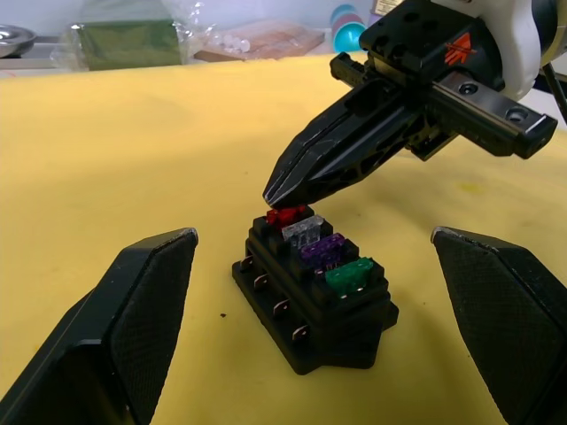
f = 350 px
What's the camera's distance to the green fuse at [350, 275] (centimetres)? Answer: Approx. 13.3cm
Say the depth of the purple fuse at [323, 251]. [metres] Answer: Approx. 0.141m
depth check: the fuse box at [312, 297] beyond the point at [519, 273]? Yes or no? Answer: Yes
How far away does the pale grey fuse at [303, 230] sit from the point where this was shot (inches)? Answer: Approx. 5.9in
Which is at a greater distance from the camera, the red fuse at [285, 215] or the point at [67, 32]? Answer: The point at [67, 32]
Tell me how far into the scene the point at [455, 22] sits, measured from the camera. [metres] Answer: Approx. 0.135m
